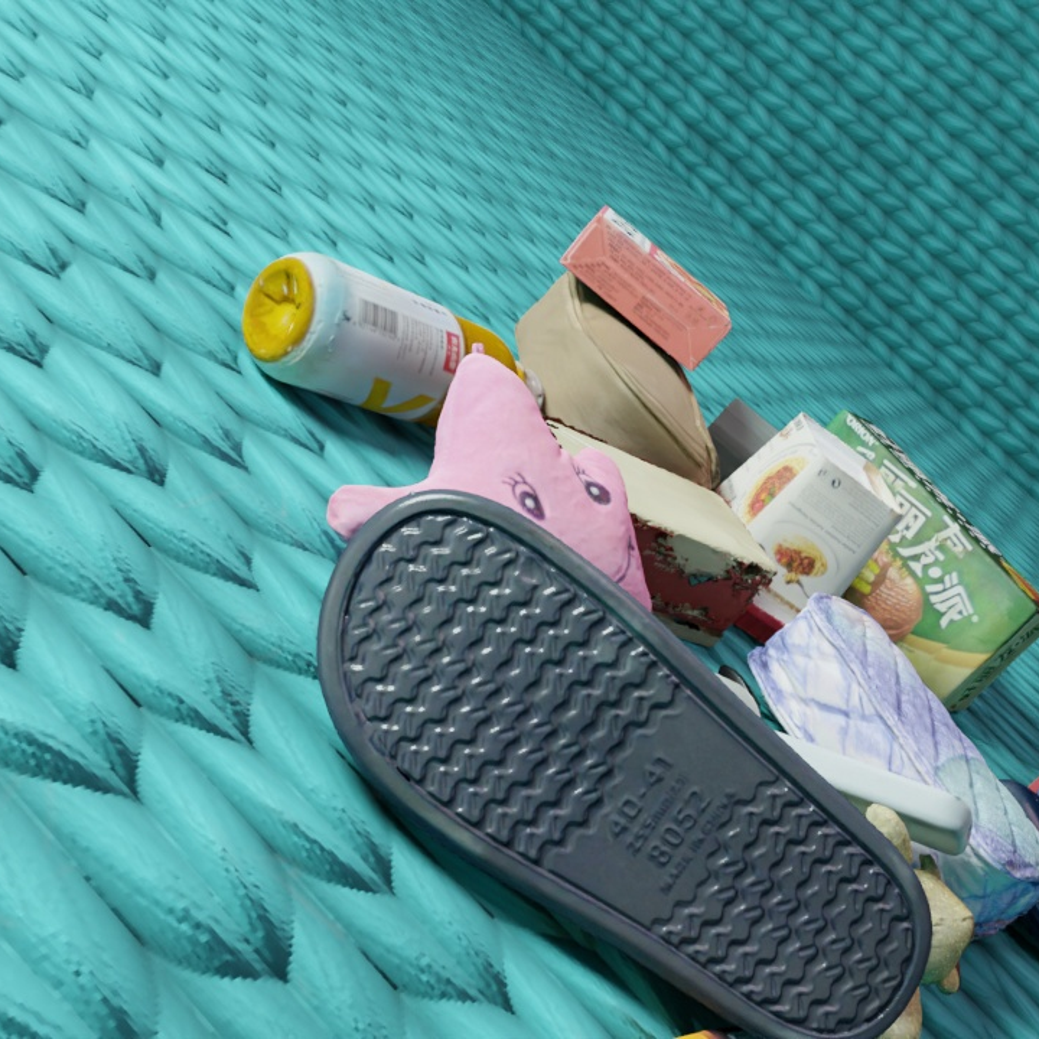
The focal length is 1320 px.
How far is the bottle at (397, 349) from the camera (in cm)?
73.1
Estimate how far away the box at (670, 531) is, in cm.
75.9
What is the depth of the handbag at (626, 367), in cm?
89.6
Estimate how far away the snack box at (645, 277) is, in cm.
90.6
